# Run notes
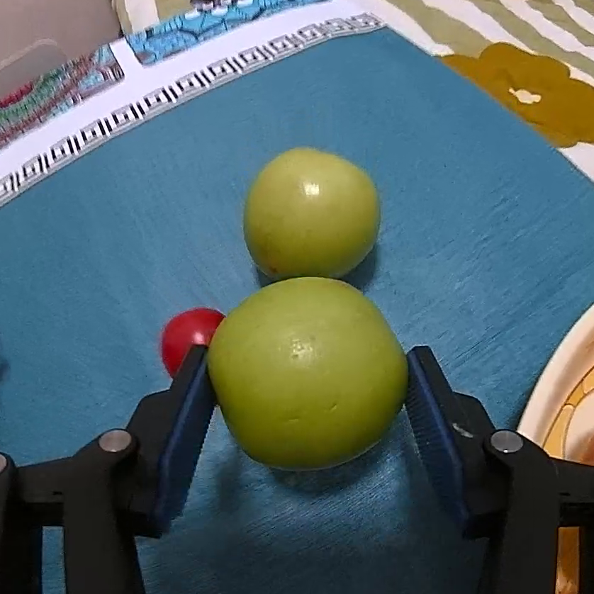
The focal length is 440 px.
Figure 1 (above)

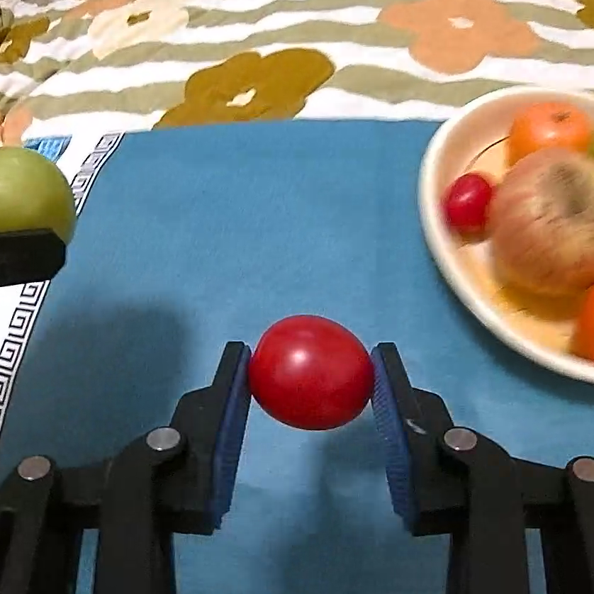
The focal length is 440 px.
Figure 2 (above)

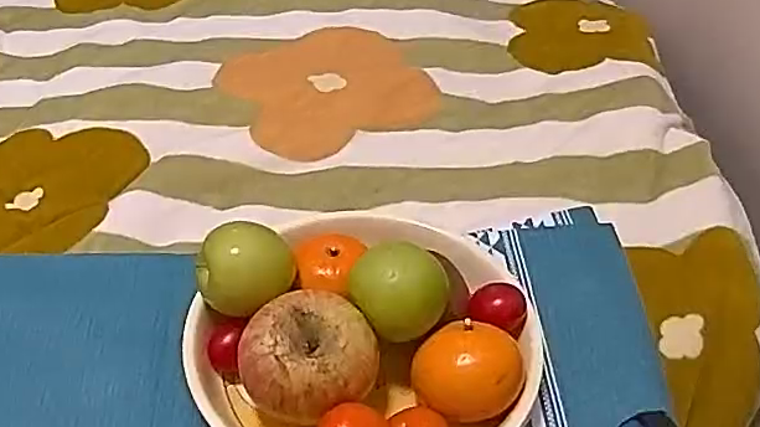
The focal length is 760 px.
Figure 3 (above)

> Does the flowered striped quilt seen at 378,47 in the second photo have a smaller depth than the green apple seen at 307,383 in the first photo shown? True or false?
false
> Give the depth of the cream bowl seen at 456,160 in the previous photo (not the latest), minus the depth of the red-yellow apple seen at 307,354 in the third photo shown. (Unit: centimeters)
-13.1 centimetres
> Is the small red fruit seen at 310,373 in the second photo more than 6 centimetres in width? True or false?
false
